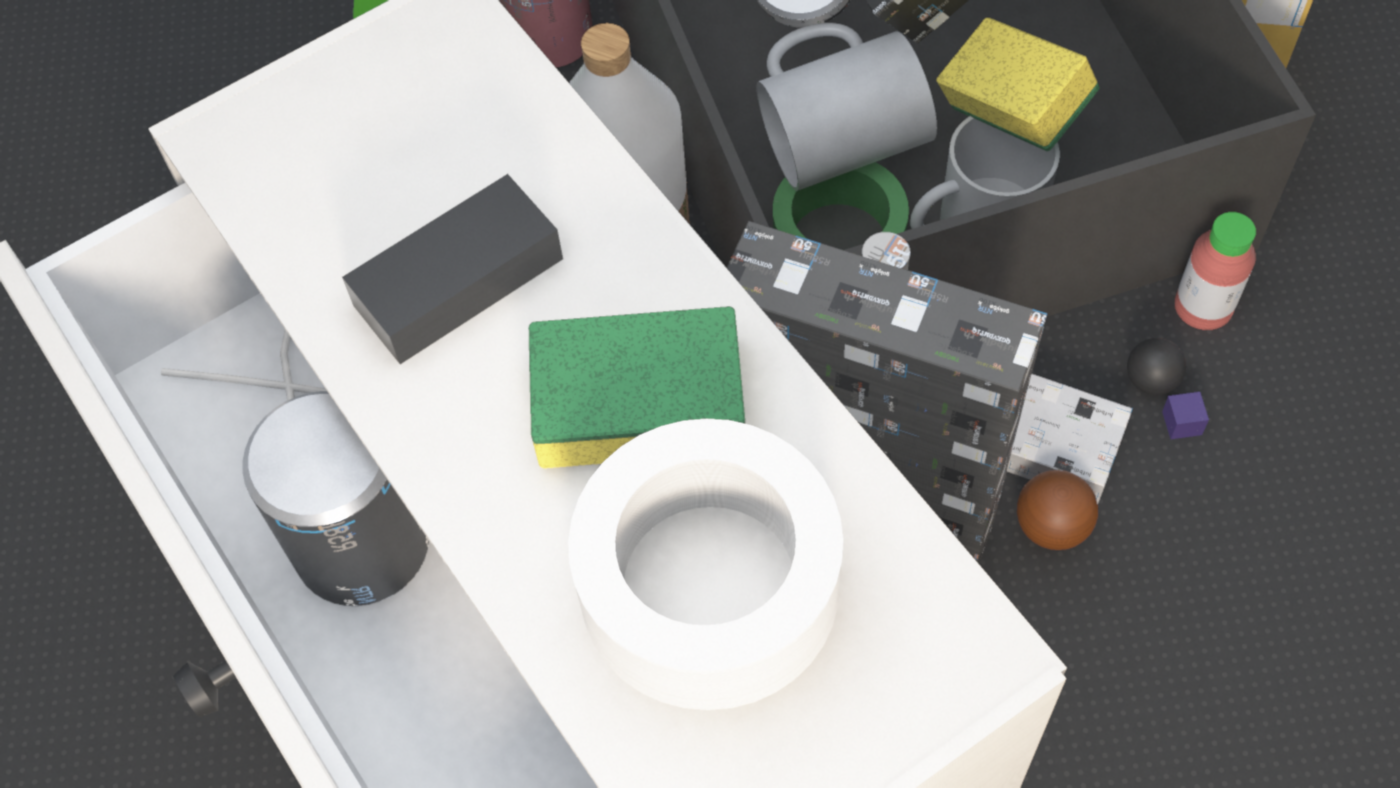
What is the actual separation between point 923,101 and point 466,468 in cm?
61.7

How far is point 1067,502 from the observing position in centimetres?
121.5

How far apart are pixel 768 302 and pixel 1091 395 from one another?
14.24 inches

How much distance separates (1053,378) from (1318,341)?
205 millimetres

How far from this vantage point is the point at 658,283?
2.791ft

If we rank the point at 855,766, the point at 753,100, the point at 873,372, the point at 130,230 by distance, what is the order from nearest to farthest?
the point at 855,766, the point at 130,230, the point at 873,372, the point at 753,100

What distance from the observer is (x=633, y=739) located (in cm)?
74.0

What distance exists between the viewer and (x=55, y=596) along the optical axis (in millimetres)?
1272

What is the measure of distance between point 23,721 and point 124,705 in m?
0.071

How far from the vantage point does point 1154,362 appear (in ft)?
4.212

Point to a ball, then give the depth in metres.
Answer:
[1057, 509], 1.215 metres

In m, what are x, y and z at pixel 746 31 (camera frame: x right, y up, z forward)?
(0.040, 0.311, 1.499)

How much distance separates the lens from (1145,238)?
1.299 meters

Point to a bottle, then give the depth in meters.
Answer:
[1217, 272], 1.279 meters

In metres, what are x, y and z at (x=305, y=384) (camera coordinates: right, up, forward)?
(-0.225, 0.005, 0.998)

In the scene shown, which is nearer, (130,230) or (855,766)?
(855,766)

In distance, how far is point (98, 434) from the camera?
2.732ft

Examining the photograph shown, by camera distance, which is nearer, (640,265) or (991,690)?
(991,690)

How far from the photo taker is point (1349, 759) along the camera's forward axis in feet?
3.861
